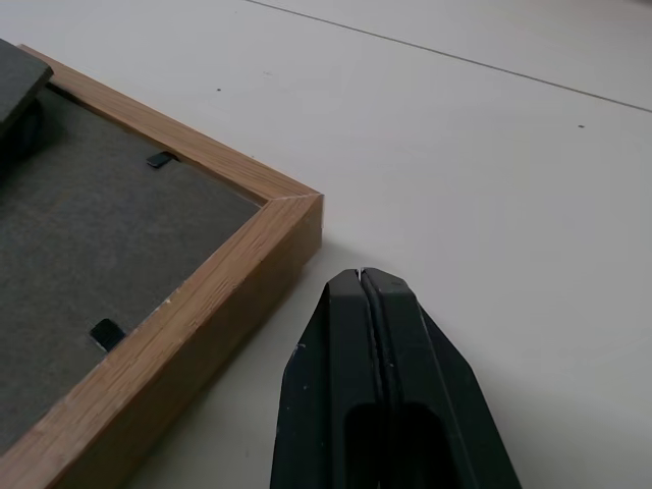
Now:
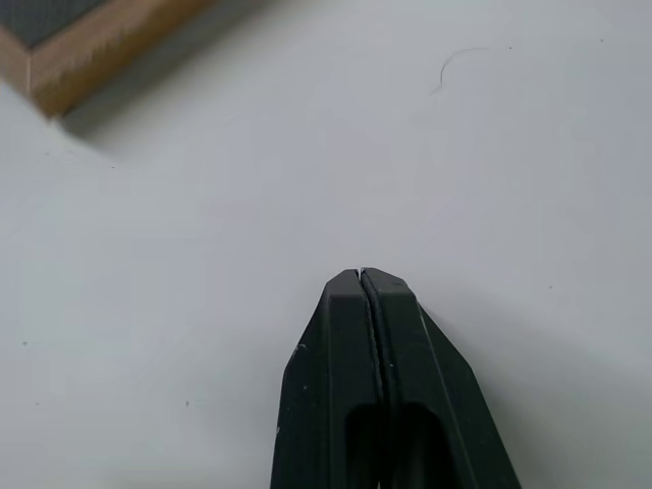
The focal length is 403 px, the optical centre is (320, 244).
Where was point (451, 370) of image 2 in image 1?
on the gripper
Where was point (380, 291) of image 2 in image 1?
on the gripper
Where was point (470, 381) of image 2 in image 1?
on the gripper
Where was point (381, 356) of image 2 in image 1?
on the gripper
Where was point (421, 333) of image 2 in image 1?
on the gripper
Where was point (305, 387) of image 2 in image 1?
on the gripper
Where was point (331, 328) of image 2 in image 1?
on the gripper
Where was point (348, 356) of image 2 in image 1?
on the gripper
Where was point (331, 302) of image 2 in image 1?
on the gripper
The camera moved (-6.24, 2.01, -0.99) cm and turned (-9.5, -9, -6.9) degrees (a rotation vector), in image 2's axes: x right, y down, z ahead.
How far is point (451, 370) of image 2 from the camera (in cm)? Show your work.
Same point in image 1: it moves with the camera, so can't triangulate
Depth by eye ~ 6.4 cm
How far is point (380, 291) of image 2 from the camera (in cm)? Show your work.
Same point in image 1: it moves with the camera, so can't triangulate
Depth by eye ~ 7.7 cm
